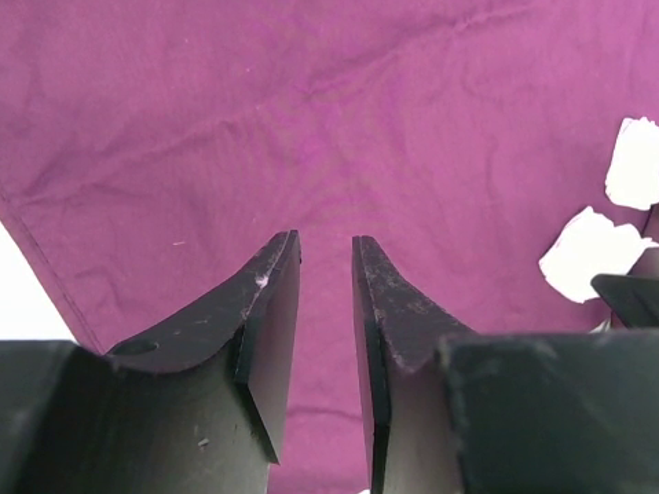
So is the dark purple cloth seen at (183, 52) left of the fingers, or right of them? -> left
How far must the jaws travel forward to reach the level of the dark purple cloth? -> 17.8 cm
